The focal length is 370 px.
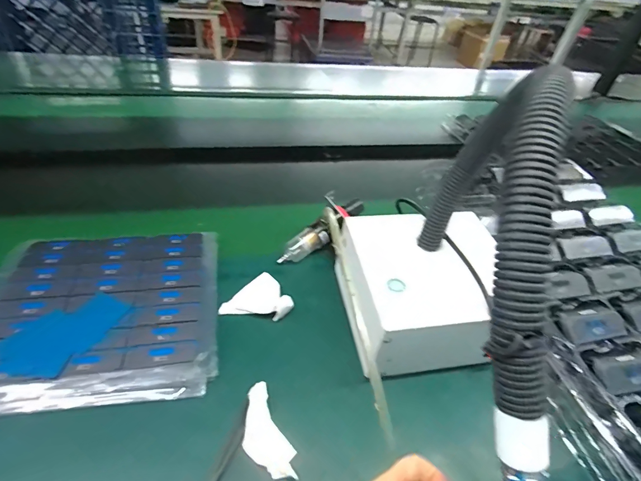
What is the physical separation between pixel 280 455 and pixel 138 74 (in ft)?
4.269

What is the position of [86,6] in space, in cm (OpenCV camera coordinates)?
(-82.4, -82.4, 129.8)

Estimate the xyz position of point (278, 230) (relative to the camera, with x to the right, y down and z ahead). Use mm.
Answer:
(-78, -19, 676)

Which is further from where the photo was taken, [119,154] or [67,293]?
[119,154]

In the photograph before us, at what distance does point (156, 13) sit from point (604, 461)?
1.512 meters

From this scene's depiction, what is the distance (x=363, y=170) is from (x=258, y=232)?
0.952 ft

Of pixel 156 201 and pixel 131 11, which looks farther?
pixel 131 11

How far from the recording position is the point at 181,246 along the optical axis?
527 millimetres

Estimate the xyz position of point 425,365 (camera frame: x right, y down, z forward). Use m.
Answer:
(0.120, 0.144, 0.425)

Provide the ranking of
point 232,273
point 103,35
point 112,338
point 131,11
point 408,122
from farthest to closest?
point 103,35, point 131,11, point 408,122, point 232,273, point 112,338

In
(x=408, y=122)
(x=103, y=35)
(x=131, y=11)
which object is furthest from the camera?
(x=103, y=35)

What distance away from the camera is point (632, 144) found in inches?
38.50

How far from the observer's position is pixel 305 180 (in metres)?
0.807

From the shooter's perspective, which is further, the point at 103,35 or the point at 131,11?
the point at 103,35

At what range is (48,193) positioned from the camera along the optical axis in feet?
2.594

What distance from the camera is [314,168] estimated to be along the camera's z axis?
808mm

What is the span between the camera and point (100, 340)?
403mm

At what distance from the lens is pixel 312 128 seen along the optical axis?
41.86 inches

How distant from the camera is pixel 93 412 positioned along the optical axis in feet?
1.197

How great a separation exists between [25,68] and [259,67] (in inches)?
51.82

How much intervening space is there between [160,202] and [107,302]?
12.38 inches

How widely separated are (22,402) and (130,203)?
405 mm

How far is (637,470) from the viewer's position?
13.55 inches
